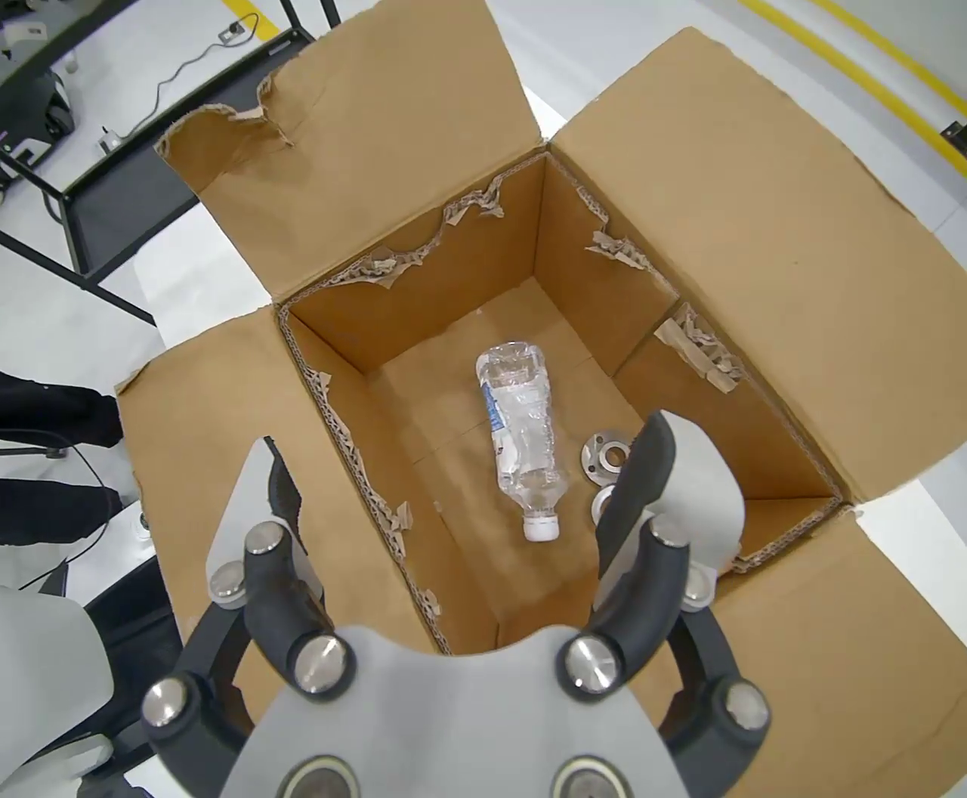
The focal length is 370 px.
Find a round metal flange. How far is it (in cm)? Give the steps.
Location: (606, 450)
Endpoints: (591, 480), (615, 431)
Apparent size = sqrt((615 - 591)^2 + (480 - 431)^2) = 55 px
Real size ≈ 5.4 cm
Distance from the camera = focal length * real size / apparent size = 370 * 5.4 / 55 = 36.3 cm
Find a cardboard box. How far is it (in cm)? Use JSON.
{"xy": [696, 253], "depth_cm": 23.0}
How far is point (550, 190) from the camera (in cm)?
29.5
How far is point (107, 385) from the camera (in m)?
1.16
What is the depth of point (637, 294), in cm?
27.2
